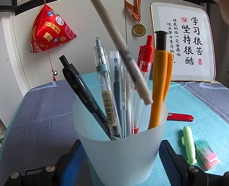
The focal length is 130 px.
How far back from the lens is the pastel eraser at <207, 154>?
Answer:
Roughly 5.1 in.
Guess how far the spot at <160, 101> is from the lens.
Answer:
Roughly 3.7 in.
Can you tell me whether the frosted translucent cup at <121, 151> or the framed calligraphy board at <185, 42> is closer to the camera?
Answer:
The frosted translucent cup.
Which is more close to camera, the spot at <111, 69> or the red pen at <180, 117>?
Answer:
The spot at <111, 69>.
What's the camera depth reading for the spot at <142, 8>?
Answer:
Roughly 21.0 in.
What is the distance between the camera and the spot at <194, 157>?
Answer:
Roughly 5.2 in.
